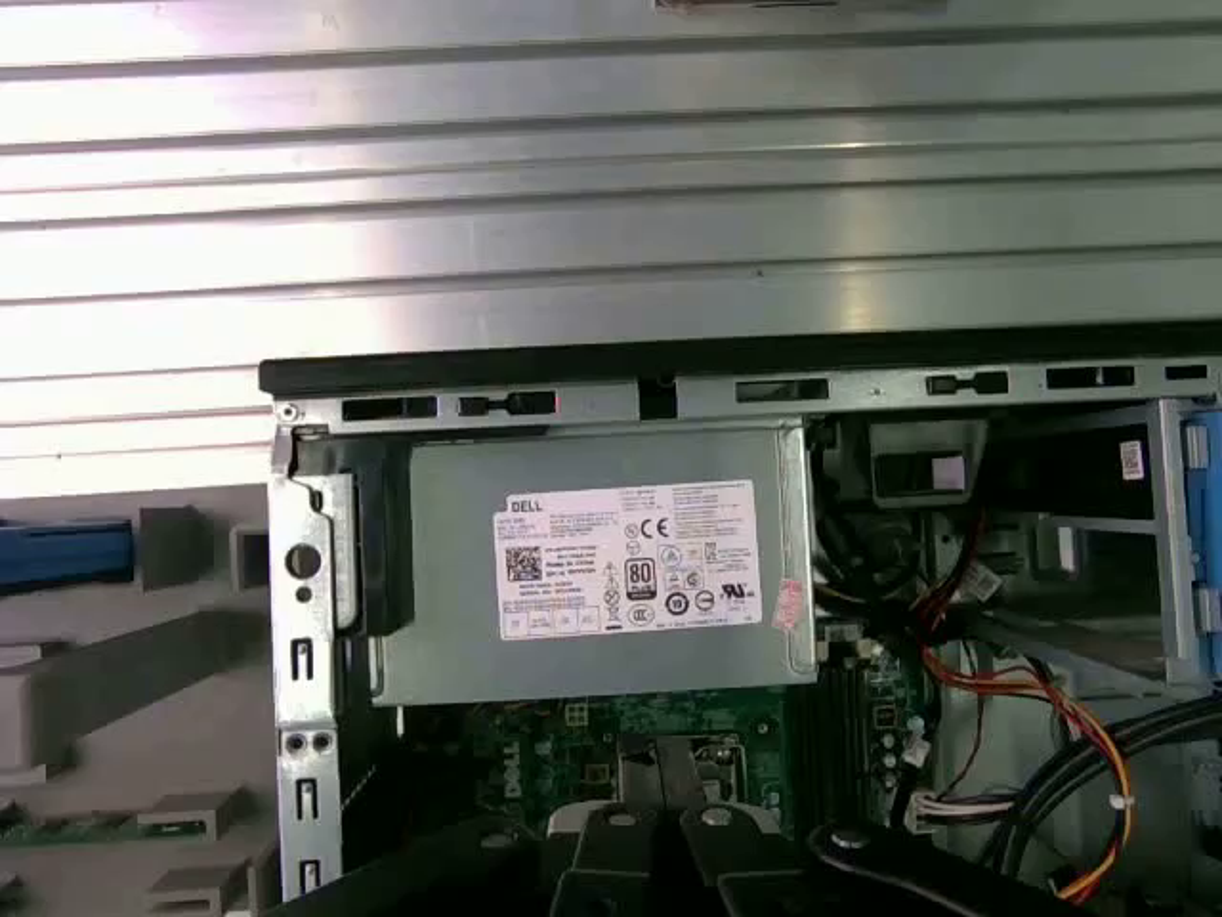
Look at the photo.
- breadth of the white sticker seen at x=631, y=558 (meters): 0.042
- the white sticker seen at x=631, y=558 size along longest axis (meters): 0.076
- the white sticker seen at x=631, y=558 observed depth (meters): 0.223
